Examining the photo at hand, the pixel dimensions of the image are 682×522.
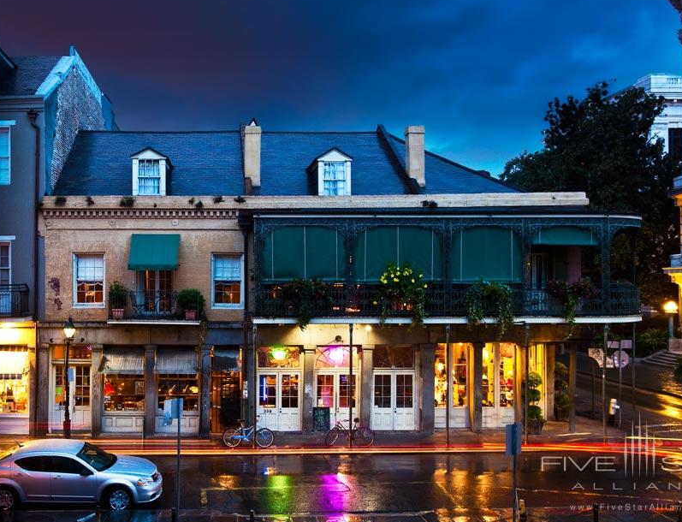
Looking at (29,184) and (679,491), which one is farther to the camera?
(29,184)

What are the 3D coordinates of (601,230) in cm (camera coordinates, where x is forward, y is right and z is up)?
(2327, 882, 103)

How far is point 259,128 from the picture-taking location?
26.0 m

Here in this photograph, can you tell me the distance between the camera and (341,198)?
82.1 feet

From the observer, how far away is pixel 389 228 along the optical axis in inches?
925

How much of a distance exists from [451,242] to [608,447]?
27.5 feet

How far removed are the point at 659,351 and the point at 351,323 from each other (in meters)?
29.1

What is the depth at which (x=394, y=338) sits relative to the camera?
79.4 feet

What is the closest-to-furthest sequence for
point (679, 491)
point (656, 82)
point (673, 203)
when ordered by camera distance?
point (679, 491) < point (673, 203) < point (656, 82)

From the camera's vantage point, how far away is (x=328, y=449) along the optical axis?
22250 millimetres

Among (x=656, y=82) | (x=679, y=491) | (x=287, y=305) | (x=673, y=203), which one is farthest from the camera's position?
(x=656, y=82)

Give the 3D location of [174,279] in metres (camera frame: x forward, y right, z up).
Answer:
(24.41, -5.87, -0.64)

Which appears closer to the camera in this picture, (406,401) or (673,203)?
(406,401)

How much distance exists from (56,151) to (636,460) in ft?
73.3

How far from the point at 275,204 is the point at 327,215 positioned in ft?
8.86

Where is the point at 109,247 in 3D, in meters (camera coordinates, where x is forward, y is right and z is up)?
(24.30, -8.13, 0.47)

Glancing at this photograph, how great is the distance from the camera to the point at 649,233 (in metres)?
44.6

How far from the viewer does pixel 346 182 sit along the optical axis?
25.8 metres

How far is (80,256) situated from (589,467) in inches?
711

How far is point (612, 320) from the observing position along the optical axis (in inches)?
928

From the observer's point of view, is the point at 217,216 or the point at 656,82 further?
the point at 656,82

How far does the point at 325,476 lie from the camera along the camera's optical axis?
19169mm

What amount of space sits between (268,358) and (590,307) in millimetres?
11360
